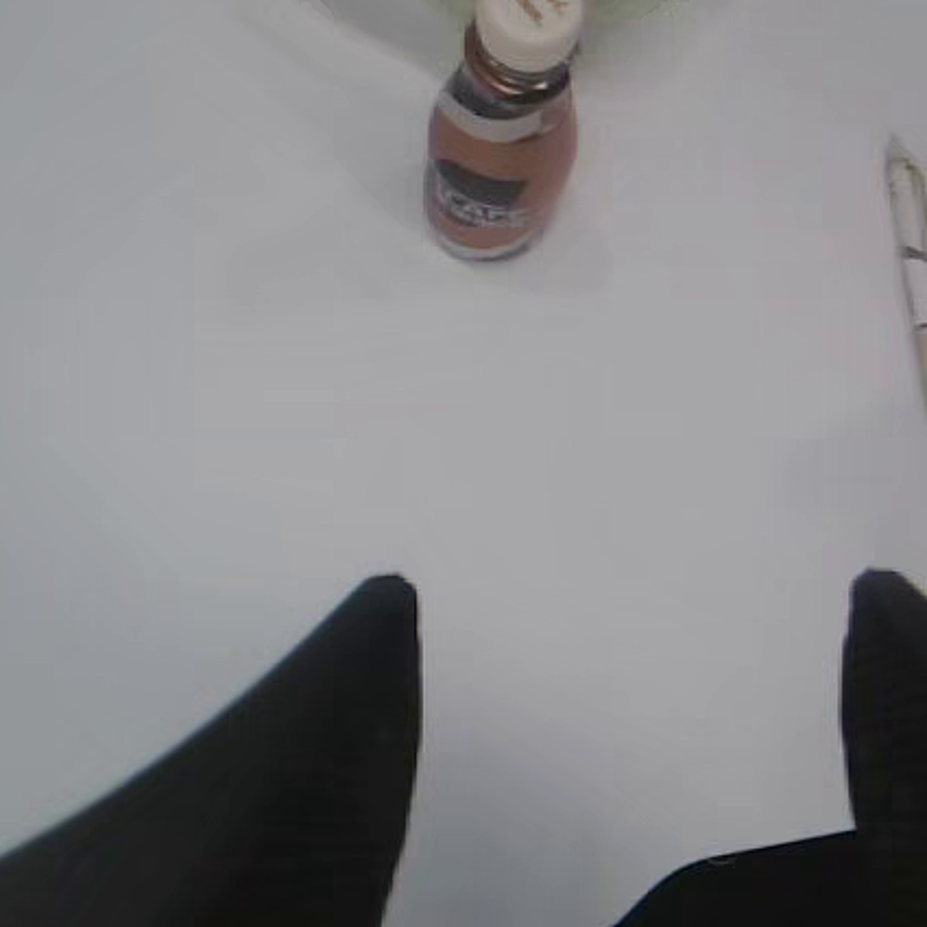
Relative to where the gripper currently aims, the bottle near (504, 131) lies 4.2 cm to the left and 1.6 cm up.
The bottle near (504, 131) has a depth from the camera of 36.9 cm.
